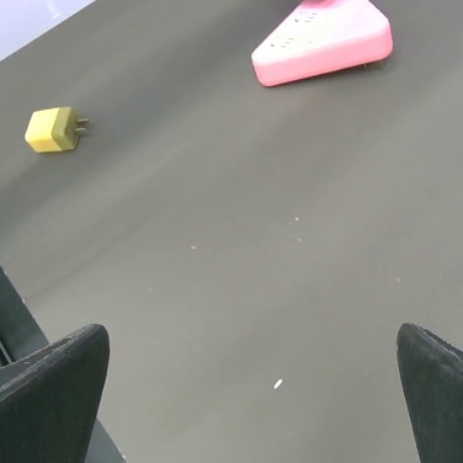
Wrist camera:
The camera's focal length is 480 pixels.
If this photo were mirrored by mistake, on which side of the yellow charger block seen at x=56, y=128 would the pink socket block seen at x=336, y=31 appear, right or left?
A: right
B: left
B
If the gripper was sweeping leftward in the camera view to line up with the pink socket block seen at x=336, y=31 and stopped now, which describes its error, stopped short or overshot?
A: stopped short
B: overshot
B
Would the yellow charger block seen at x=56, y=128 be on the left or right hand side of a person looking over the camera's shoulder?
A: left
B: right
A
